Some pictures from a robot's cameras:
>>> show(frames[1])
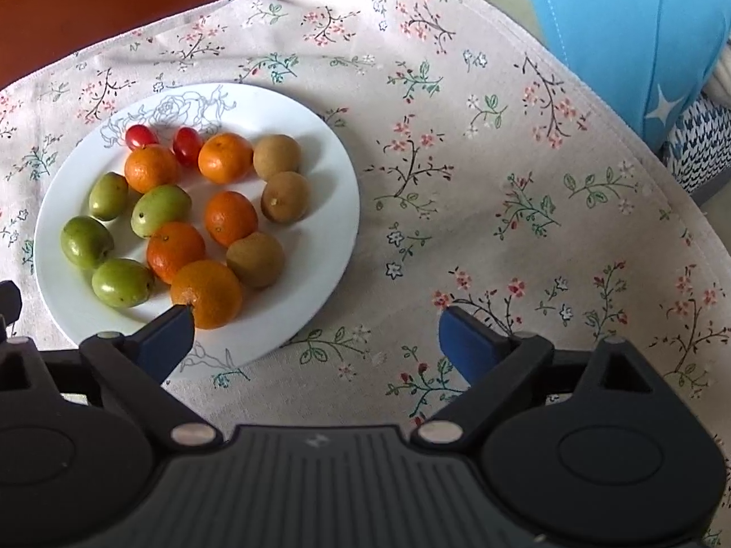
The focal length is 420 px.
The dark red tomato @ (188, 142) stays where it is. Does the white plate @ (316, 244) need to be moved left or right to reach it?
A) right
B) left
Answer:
B) left
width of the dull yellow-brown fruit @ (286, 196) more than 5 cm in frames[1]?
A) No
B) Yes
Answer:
A) No
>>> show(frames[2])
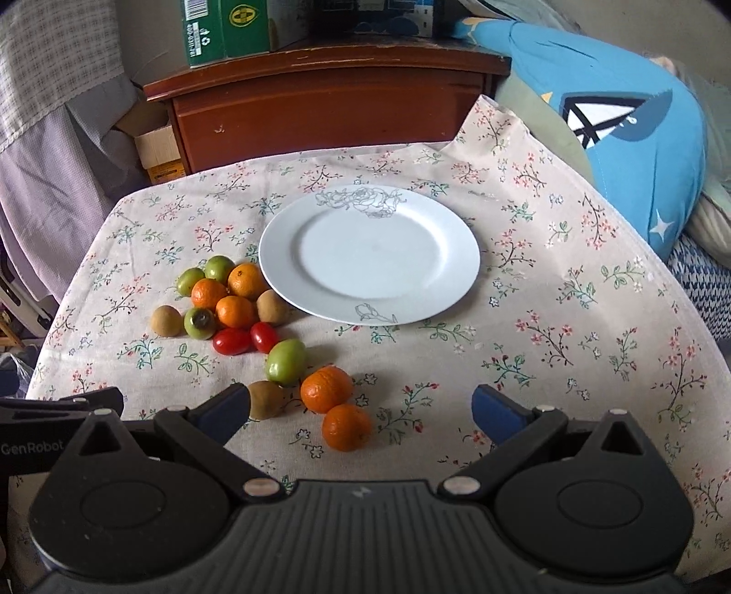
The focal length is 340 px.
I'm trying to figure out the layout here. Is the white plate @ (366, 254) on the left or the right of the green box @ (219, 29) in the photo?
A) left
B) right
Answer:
B) right
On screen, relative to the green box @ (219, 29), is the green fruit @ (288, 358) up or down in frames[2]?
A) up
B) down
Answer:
B) down
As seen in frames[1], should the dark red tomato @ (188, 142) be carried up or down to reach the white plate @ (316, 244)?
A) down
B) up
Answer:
A) down
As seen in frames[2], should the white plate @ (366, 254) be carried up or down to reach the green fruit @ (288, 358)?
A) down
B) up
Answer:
A) down
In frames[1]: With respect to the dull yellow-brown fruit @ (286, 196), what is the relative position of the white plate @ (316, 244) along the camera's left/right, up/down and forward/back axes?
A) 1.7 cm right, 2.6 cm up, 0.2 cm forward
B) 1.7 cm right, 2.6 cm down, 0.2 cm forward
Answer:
B) 1.7 cm right, 2.6 cm down, 0.2 cm forward
